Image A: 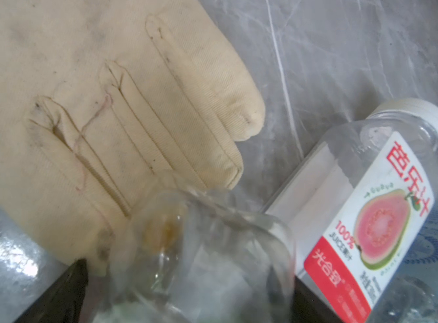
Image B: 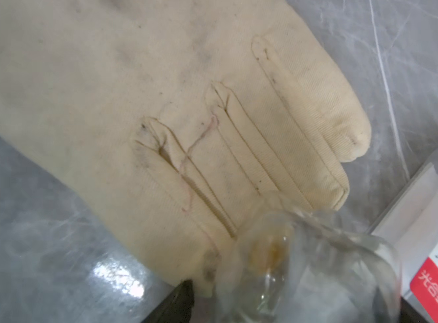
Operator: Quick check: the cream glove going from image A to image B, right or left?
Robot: Right
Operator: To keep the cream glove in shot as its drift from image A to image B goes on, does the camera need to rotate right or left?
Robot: Right
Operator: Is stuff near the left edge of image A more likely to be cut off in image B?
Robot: No
